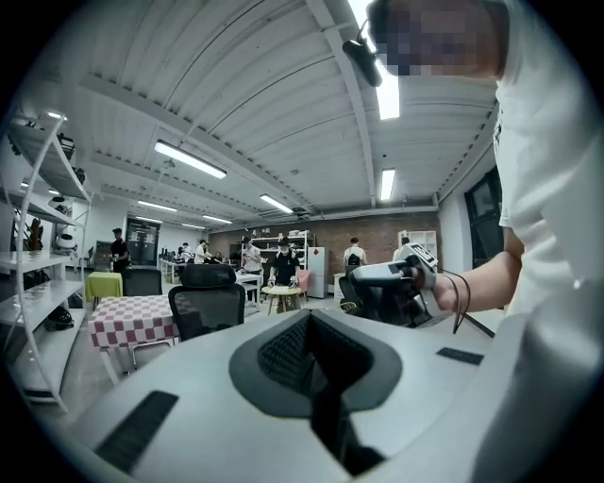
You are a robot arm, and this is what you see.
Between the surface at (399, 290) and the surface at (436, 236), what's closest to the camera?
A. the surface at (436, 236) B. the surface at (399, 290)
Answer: B
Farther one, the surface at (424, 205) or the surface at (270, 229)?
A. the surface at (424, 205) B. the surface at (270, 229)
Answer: B
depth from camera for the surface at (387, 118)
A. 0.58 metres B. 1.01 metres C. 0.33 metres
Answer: B
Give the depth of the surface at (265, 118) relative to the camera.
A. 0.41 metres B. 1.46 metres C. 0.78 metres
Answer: B
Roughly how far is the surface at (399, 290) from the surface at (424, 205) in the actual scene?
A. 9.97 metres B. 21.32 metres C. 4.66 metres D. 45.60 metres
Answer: C
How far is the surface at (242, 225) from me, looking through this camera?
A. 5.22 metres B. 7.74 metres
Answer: A
